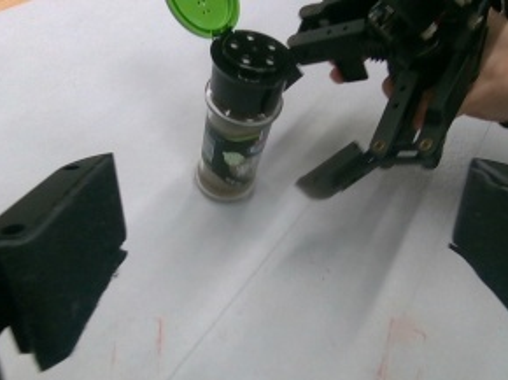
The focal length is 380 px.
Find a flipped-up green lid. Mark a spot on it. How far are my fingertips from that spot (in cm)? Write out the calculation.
Where the fingertips would meet: at (283, 193), depth ≈ 10.8 cm
Flipped-up green lid: at (207, 21), depth ≈ 19.9 cm
Ahead = object depth − fingertip depth = 19.9 − 10.8 = 9.1 cm
Right of the fingertips ≈ -3.6 cm
Down from the fingertips ≈ -9.4 cm
Distance = √(ahead² + right² + down²) = √(9.1² + (-3.6)² + (-9.4)²) = 13.6 cm
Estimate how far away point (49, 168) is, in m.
0.24
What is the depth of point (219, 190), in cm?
24.6
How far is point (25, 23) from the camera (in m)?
0.30
